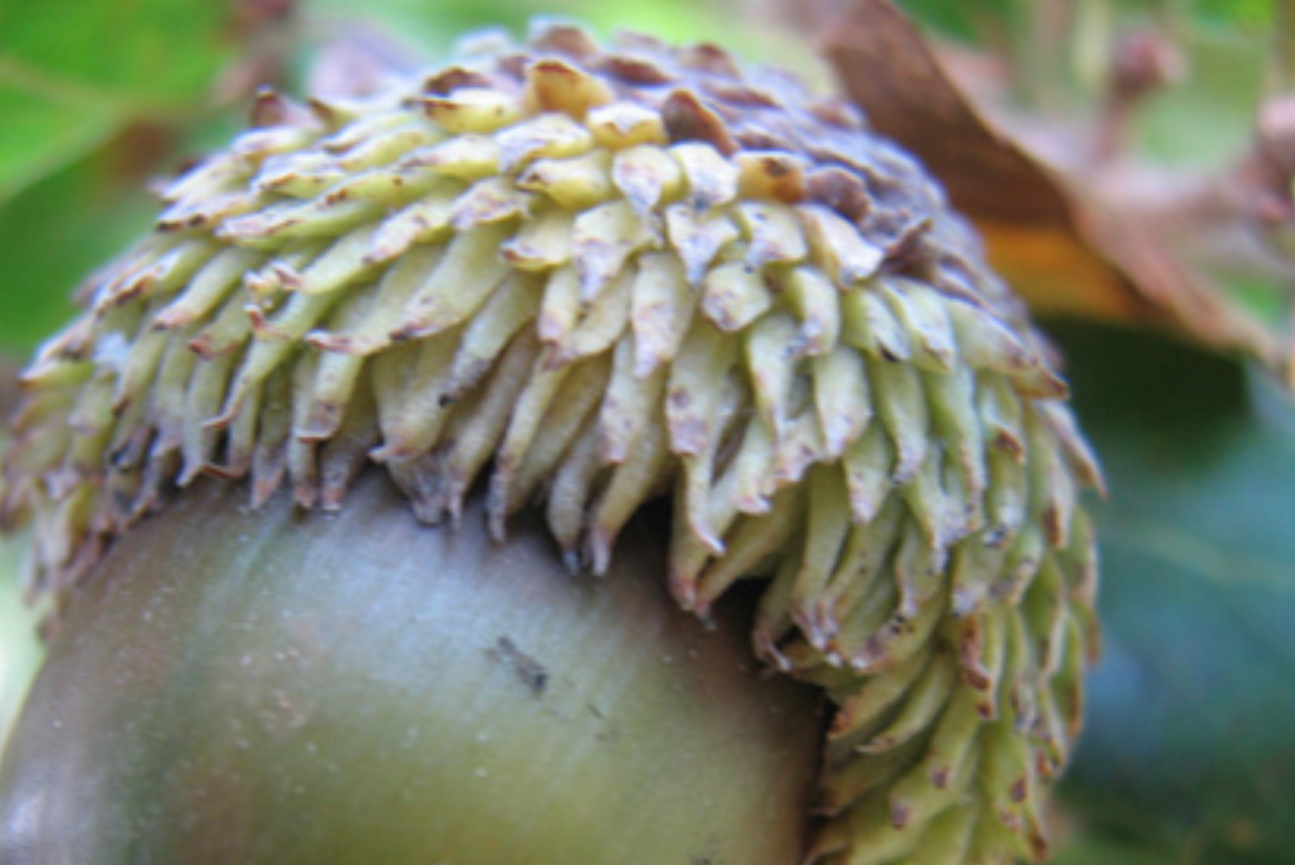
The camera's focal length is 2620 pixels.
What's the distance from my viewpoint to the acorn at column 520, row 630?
Along the camera's viewing axis, the acorn at column 520, row 630 is 62 mm out.
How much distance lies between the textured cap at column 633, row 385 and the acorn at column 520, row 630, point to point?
Taking depth into account, the textured cap at column 633, row 385 and the acorn at column 520, row 630 are 7 mm apart.
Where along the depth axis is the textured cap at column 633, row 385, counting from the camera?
Along the camera's viewing axis, the textured cap at column 633, row 385 is 63 mm out.
